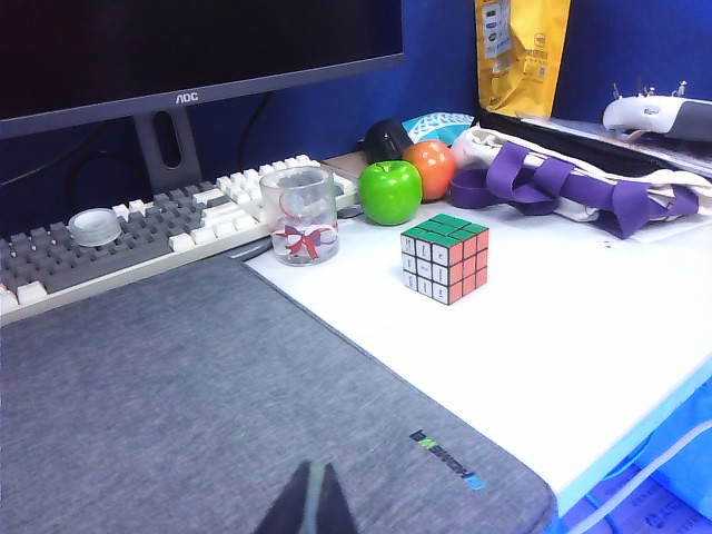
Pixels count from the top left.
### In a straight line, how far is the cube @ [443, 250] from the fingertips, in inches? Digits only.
13.6

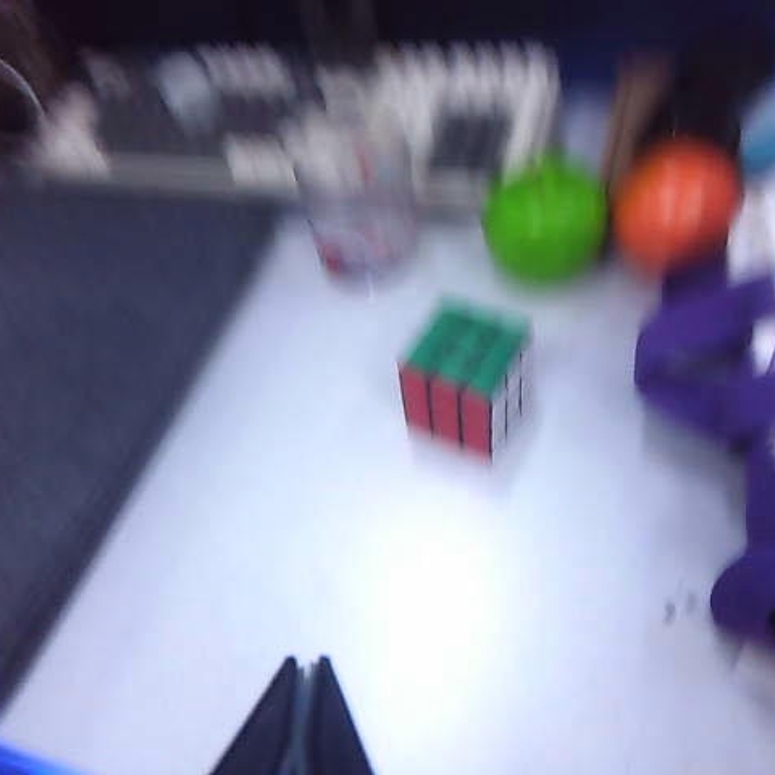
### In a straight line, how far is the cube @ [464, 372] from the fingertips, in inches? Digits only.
12.1

